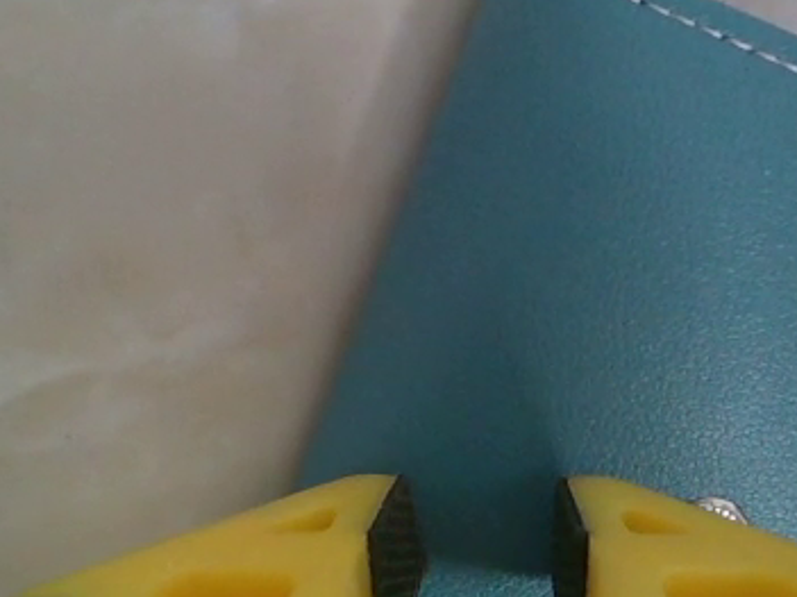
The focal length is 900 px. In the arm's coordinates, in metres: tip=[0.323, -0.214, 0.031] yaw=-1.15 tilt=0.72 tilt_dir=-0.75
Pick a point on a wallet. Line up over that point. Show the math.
Wallet: pixel (700, 257)
Where the gripper would land: (478, 517)
Gap right in the picture ≈ 0.020 m
Gap up in the picture ≈ 0.027 m
Picture right, in the arm's axes = (cos(yaw), sin(yaw)) = (cos(-1.15), sin(-1.15)) = (0.408, -0.913)
Picture up, in the arm's axes = (-sin(yaw), cos(yaw)) = (0.913, 0.408)
Move = gap right * picture right + gap up * picture up = 0.020 * (0.408, -0.913) + 0.027 * (0.913, 0.408) = (0.033, -0.007) m
New position = tip + move = (0.323, -0.214) + (0.033, -0.007) = (0.356, -0.221) m
Distance to move = sqrt(0.033^2 + (-0.007)^2) = 0.034 m
Lined up before moving (within 0.02 m)? 0.034 >= 0.02, so no
